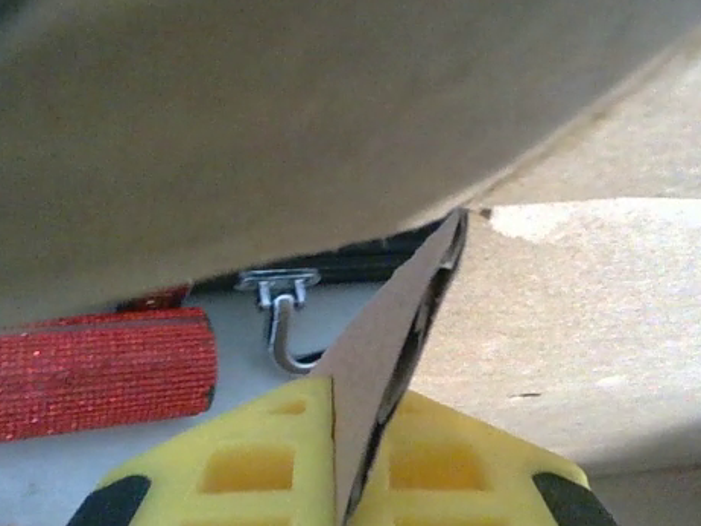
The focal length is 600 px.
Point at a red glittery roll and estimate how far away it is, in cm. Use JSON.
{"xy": [93, 371], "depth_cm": 18.7}
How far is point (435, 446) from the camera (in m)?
0.070
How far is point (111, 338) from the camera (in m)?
0.193
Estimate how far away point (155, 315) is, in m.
0.206
